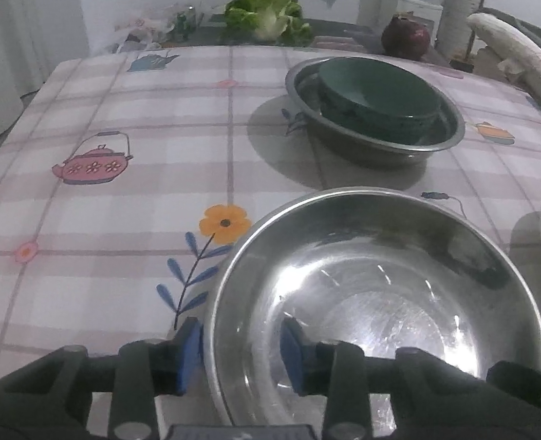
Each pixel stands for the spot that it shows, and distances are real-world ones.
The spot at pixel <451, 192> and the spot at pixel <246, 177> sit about 18 centimetres from each other.
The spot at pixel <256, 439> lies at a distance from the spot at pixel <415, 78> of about 35 centimetres.
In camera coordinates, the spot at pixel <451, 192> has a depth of 30 centimetres.
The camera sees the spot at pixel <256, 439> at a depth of 6 centimetres.
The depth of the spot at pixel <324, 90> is 29 centimetres.
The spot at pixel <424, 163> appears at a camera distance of 32 centimetres.
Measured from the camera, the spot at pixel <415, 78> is 32 centimetres away.
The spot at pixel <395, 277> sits 20 centimetres from the camera.
